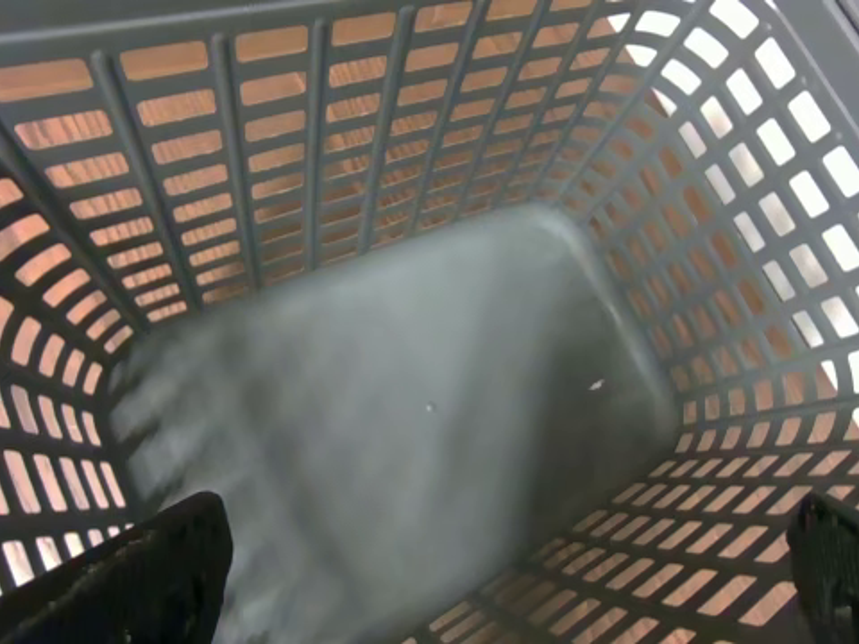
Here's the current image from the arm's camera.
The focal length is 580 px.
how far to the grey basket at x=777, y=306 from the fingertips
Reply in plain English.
The distance from the fingertips to the grey basket is 32.7 cm.

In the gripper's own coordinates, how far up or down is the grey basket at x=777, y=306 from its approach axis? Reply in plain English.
For the arm to point straight at the grey basket at x=777, y=306, its up/down shift in the gripper's own frame is 8.0 cm down.

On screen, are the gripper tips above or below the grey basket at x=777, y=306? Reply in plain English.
In the picture, the gripper tips are below the grey basket at x=777, y=306.

